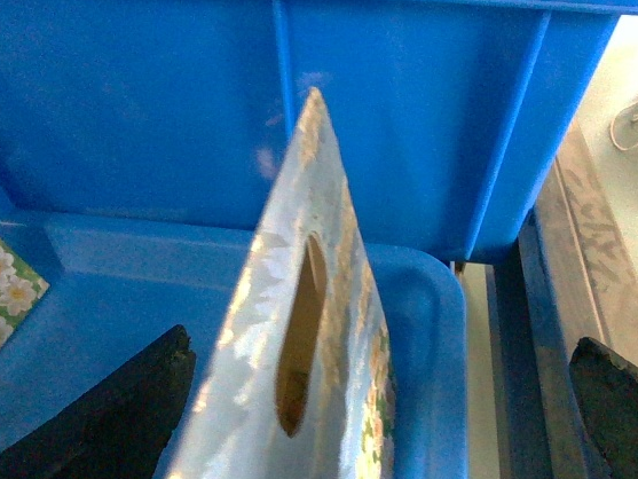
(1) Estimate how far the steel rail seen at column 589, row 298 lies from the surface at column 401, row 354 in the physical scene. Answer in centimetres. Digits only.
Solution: 9.8
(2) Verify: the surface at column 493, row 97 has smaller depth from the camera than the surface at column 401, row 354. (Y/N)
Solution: Y
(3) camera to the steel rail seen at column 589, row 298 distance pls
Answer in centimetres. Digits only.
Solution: 22.2
